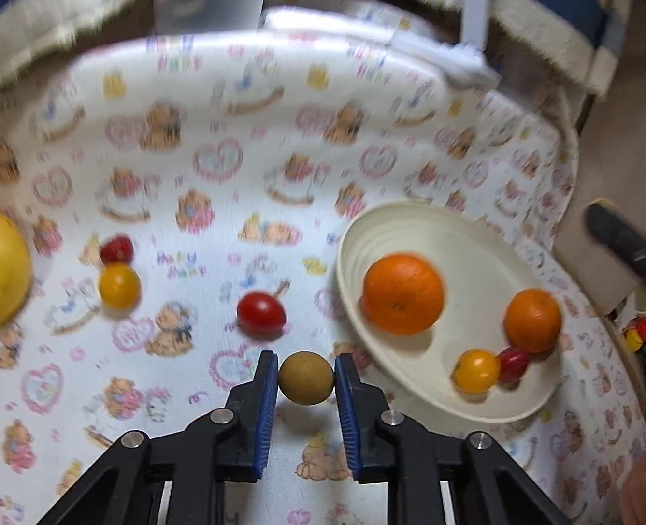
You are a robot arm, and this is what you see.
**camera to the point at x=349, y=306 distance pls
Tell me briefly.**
The range from the camera to the point at x=349, y=306 is 15.9 centimetres.

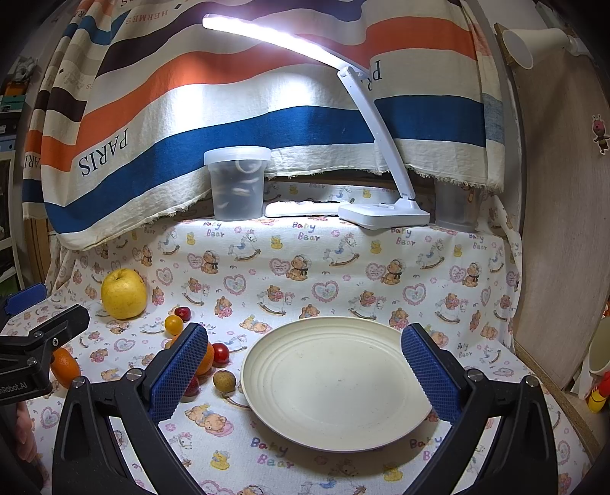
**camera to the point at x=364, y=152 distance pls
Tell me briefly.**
The range from the camera to the point at x=364, y=152 is 37.4 centimetres.

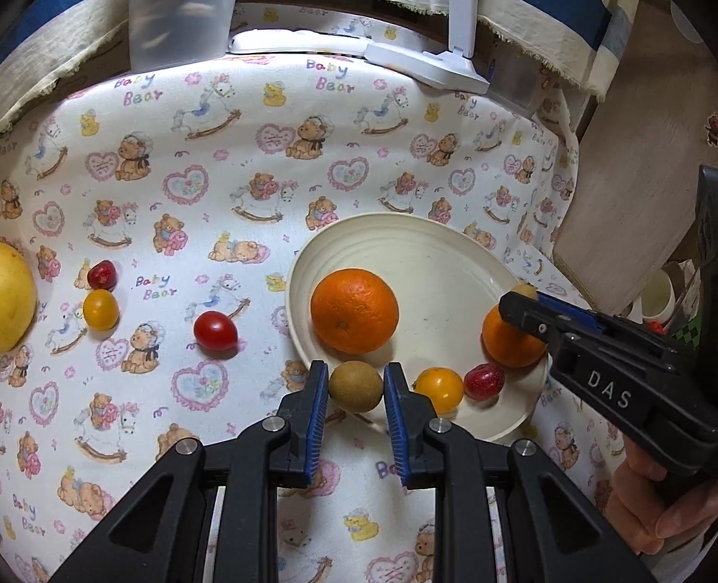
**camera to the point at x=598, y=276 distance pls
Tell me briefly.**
The range from the camera to the point at x=598, y=276 is 30.3 centimetres.

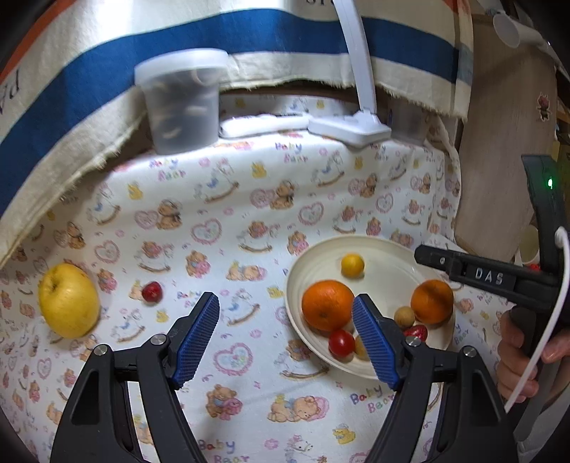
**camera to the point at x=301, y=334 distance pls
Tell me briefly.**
The range from the camera to the point at x=301, y=334 is 16.9 centimetres.

